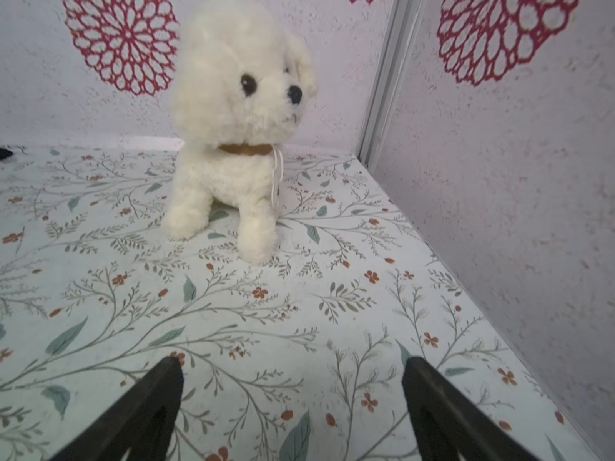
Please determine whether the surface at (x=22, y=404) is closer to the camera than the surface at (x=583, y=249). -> Yes.
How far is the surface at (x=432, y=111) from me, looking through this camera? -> Roughly 42.8 cm.
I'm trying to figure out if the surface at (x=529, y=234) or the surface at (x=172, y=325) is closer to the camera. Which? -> The surface at (x=172, y=325).
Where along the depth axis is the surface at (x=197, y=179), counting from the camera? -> Roughly 27.1 cm.
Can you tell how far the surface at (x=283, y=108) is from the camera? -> Roughly 21.2 cm.
